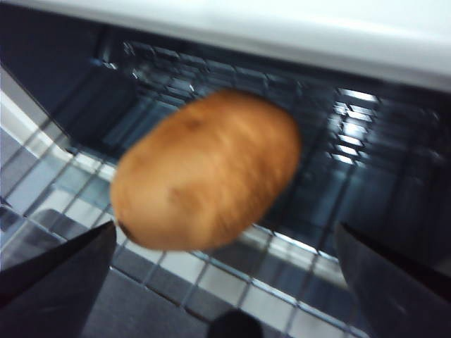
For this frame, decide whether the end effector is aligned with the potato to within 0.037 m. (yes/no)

yes

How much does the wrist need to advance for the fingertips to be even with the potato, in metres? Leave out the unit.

0.017

